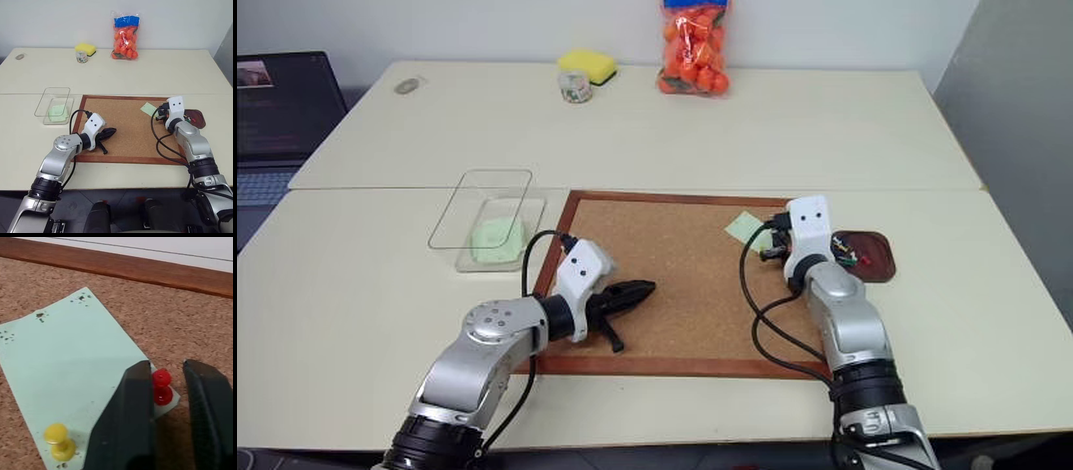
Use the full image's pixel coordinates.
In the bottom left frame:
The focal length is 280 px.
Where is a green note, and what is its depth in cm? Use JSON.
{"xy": [75, 376], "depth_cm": 10.8}
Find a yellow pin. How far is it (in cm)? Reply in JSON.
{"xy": [61, 441], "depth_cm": 8.2}
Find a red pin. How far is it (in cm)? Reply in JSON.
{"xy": [160, 383], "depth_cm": 9.3}
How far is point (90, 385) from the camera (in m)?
0.106
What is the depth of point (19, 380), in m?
0.107
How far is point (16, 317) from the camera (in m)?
0.129
